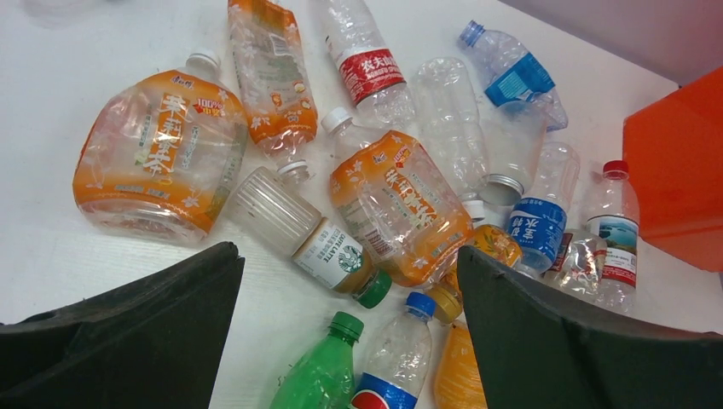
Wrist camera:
Prompt: With the gripper opened to 3 inches, will the orange juice bottle near (395, 200) fit between the fingers? Answer in JSON.
Response: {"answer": false}

Prompt: Longest visible extent of the orange juice bottle near (395, 200) in inches? Answer in JSON.
Response: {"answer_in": 7.6}

Prompt: What's the z-distance of the blue Pepsi label near (538, 217) from the camera in inches? Answer in JSON.
Response: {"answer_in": 17.3}

